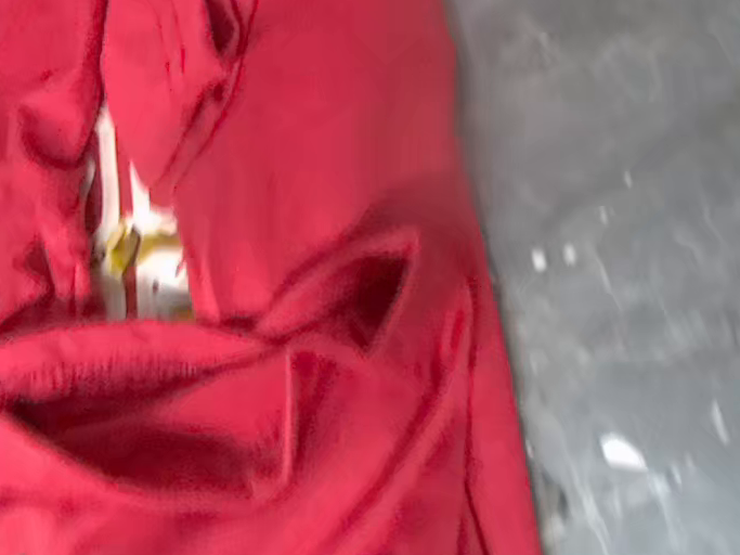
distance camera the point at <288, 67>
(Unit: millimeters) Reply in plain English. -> Relative to the camera, the point at <288, 67> sits at a depth of 214 mm.
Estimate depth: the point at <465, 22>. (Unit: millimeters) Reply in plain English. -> The range from the camera to the point at <465, 22> is 205 mm.
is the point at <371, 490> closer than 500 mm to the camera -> yep
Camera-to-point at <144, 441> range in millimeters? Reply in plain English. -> Seen from the camera, the point at <144, 441> lies at a depth of 224 mm.
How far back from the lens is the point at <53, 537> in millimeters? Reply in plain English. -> The point at <53, 537> is at a depth of 225 mm.
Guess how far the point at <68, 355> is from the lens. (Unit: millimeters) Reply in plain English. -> The picture puts the point at <68, 355> at a depth of 236 mm.
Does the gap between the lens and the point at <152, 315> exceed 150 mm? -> yep
